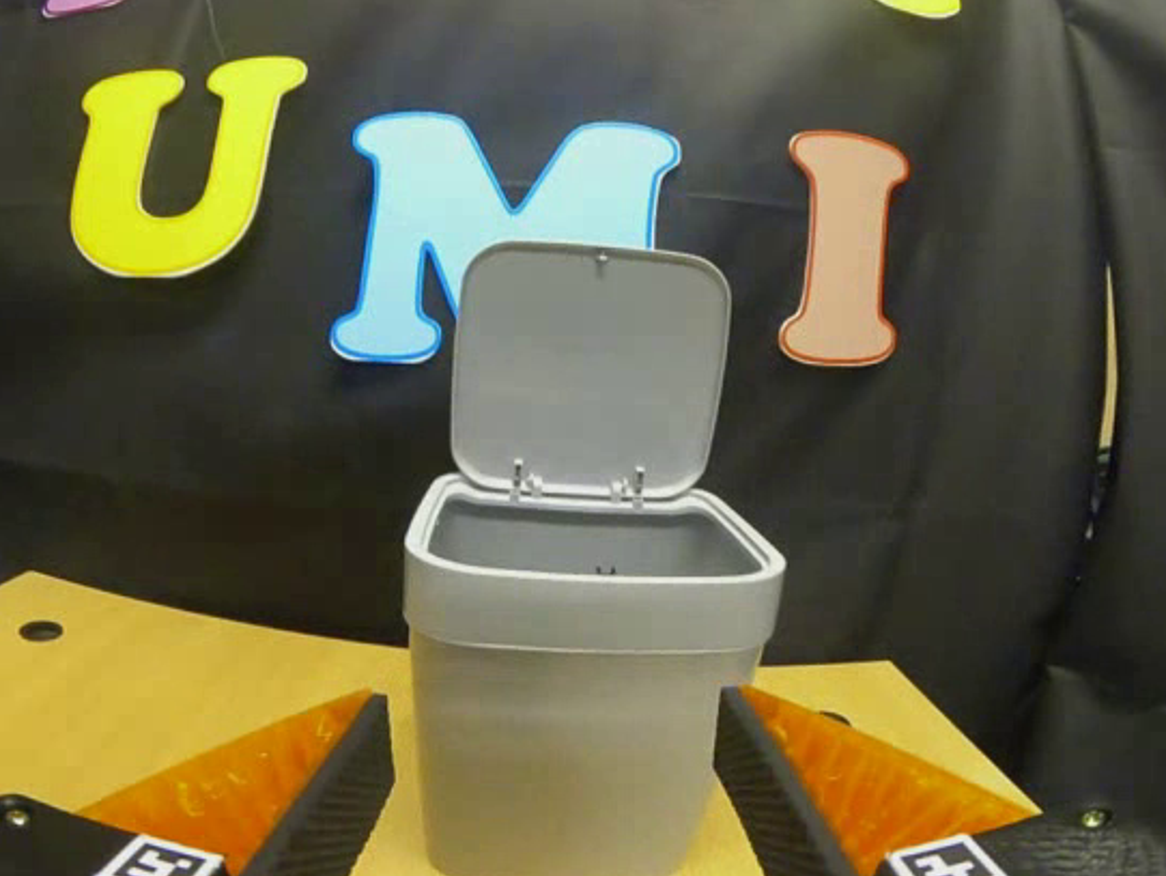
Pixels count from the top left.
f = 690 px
[request] How wide is the lid at (592, 326), so I know how far to open the claw?
[1] 85.9cm
[2] 40.3cm
[3] 183.4cm
[4] 18.9cm
[reply] 4
[request] What's the range from the camera to the lid at (592, 326)?
[1] 46.6cm
[2] 91.7cm
[reply] 1
